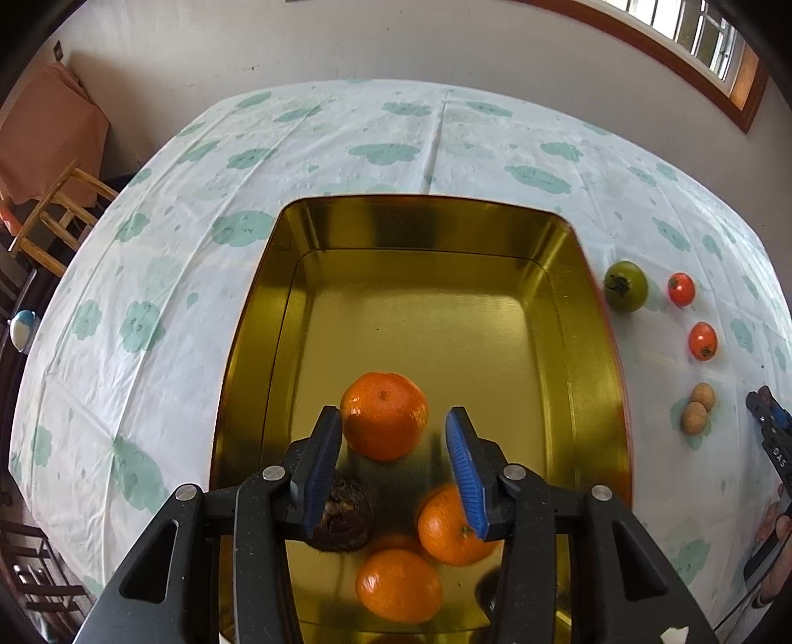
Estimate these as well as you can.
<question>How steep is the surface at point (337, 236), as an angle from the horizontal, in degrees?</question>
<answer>85</answer>
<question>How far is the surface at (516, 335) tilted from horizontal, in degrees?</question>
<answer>0</answer>
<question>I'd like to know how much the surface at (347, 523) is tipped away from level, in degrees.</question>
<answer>26</answer>
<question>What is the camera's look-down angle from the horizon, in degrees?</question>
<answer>62</answer>
